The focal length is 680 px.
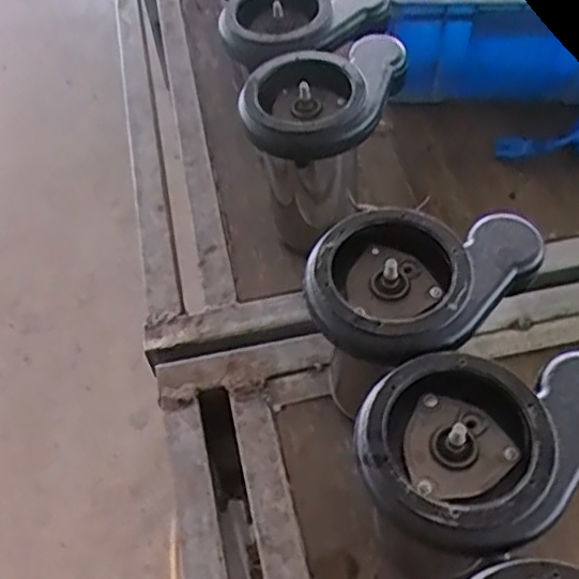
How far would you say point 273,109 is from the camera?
0.642m

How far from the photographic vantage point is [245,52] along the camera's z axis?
690 mm

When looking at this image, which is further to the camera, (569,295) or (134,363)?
(134,363)

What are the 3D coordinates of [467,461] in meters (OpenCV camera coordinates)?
(0.109, 0.106, 0.423)

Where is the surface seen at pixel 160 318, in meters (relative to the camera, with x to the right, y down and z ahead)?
(-0.132, 0.029, 0.692)

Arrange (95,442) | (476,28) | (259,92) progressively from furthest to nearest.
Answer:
(95,442)
(476,28)
(259,92)

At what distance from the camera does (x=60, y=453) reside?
5.050 ft

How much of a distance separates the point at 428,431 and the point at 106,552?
1127 millimetres

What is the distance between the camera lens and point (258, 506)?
0.579 m

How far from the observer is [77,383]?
5.328ft

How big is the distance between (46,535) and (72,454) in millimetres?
207

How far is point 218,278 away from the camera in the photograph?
72.7cm

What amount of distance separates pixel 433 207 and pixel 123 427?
1.045 m

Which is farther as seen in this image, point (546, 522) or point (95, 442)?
point (95, 442)

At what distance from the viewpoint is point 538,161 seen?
0.819 meters

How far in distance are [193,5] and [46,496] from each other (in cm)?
101.2

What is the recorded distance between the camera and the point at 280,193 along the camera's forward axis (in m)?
0.722

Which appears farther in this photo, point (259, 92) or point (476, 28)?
point (476, 28)

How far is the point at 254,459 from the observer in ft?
1.989

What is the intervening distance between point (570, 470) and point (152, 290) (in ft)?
1.477

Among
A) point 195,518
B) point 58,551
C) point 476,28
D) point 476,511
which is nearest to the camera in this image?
point 476,511

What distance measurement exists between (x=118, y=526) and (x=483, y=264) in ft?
3.754

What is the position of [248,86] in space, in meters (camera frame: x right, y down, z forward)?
(-0.038, -0.191, 0.636)
